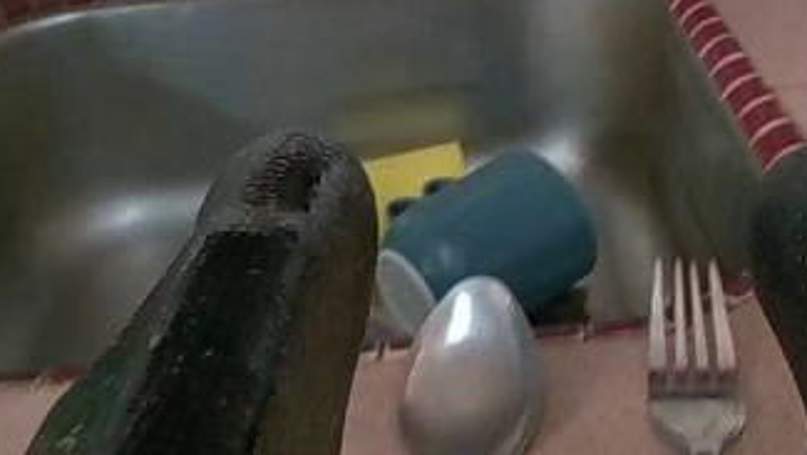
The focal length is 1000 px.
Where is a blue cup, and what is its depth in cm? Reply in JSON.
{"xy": [492, 237], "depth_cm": 49.6}
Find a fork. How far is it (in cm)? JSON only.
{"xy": [696, 359], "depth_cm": 27.0}
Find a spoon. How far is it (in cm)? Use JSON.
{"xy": [465, 394], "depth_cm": 25.0}
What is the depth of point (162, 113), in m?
0.606
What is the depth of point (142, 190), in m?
0.616
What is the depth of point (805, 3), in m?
0.483
